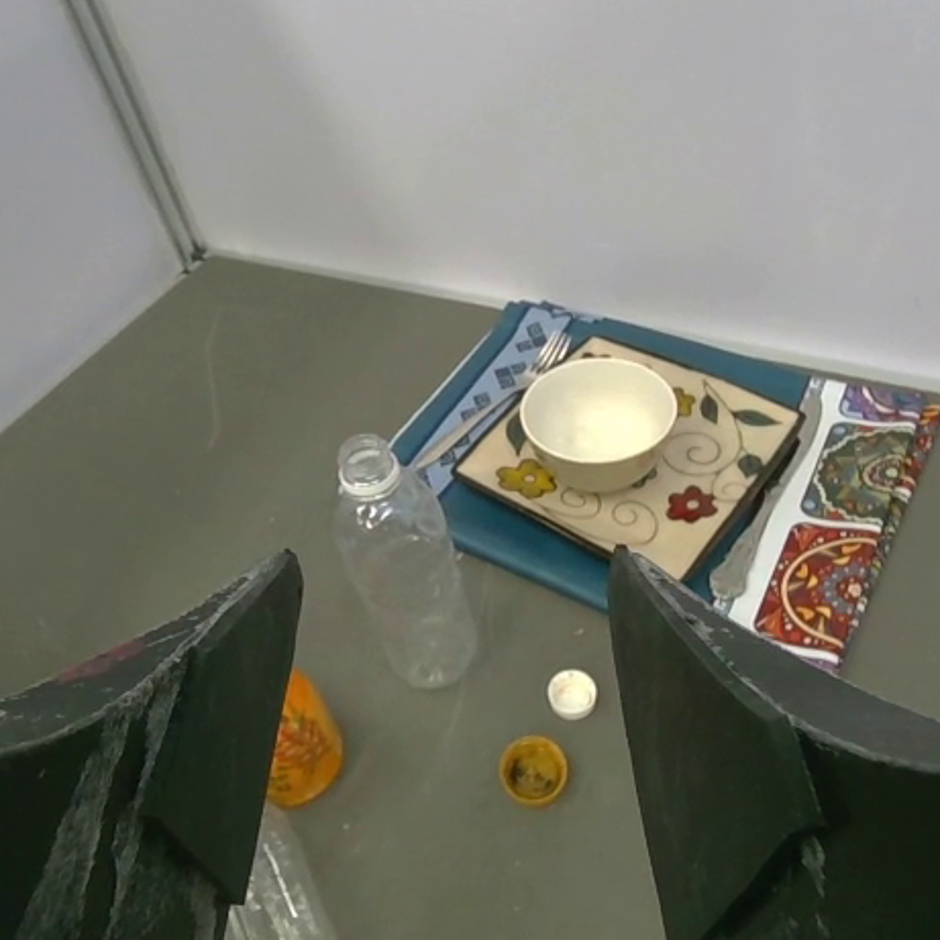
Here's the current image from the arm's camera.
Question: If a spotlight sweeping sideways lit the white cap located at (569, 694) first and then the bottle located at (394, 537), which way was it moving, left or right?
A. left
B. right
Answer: A

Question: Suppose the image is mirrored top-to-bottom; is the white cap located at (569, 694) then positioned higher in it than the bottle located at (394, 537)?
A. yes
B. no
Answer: A

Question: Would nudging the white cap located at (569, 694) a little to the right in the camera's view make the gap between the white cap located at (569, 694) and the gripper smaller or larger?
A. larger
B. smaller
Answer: A

